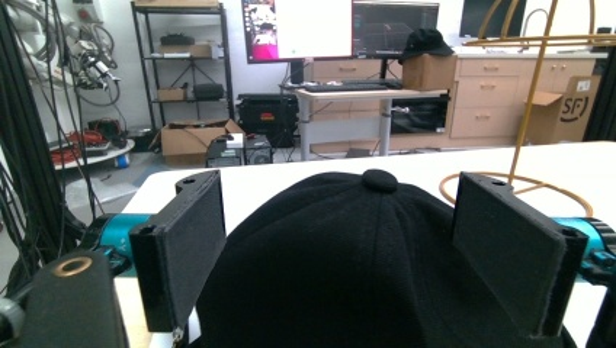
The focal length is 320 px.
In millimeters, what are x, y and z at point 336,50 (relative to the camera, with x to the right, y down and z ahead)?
(158, -699, 1773)

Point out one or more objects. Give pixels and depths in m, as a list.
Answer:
- cap (363, 261): 0.111 m

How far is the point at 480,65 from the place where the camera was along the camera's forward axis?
2.71 metres

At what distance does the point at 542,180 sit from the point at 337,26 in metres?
1.55

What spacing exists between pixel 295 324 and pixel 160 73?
10.994ft

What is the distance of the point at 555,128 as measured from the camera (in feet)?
8.30

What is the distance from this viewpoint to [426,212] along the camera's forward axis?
14.0 centimetres

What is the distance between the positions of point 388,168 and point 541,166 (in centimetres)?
24.5

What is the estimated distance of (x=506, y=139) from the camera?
2970 mm

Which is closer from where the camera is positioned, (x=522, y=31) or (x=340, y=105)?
(x=340, y=105)

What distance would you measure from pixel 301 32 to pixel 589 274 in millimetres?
1808

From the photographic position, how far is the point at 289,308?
0.12 meters

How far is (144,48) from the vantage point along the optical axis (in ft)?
9.23

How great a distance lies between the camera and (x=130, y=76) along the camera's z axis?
2.82 meters

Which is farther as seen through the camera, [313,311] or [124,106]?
[124,106]

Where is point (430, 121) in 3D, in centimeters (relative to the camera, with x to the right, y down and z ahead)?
(112.1, -48.5, 288.3)

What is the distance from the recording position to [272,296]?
12.2cm

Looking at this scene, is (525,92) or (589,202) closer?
(589,202)
